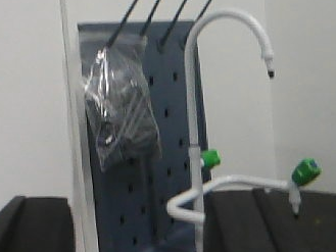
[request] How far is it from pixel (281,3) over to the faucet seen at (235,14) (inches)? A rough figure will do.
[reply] 26 inches
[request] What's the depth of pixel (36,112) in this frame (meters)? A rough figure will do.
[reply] 0.92 meters
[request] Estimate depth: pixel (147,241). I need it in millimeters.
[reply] 1150 millimeters
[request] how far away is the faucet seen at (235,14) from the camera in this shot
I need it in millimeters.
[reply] 913 millimeters
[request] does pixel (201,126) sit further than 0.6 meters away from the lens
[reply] yes
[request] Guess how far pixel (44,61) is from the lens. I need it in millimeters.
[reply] 931 millimeters
